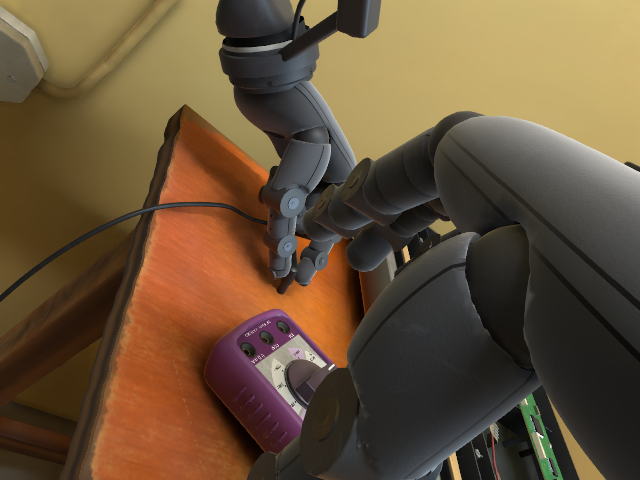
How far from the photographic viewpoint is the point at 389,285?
0.099 meters

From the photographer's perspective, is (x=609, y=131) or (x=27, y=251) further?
(x=27, y=251)

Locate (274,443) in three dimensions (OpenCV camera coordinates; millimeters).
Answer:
(-24, 109, 280)

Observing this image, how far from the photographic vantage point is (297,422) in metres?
0.275

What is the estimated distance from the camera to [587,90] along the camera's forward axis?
54.9cm

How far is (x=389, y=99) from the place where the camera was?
1.779 feet

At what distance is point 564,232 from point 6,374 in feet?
2.155

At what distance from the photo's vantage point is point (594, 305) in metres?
0.065

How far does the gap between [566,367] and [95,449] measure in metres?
0.228

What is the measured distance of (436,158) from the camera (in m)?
0.123

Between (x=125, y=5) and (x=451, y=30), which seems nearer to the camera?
(x=125, y=5)

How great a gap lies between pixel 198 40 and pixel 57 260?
375 millimetres

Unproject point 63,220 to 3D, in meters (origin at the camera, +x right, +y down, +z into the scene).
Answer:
(-0.313, -0.024, 0.637)

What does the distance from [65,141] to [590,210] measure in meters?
0.580

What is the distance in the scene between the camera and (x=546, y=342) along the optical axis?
0.071 m

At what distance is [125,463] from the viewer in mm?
243

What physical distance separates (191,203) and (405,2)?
0.274 m

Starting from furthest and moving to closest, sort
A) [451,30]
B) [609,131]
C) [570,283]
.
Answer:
[609,131]
[451,30]
[570,283]

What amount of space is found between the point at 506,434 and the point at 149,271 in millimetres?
486

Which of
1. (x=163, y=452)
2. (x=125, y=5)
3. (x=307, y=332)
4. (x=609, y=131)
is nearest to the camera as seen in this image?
(x=163, y=452)

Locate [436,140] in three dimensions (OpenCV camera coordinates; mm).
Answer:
(30, -26, 135)

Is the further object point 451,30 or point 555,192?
point 451,30

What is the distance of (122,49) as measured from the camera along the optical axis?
1.553 ft
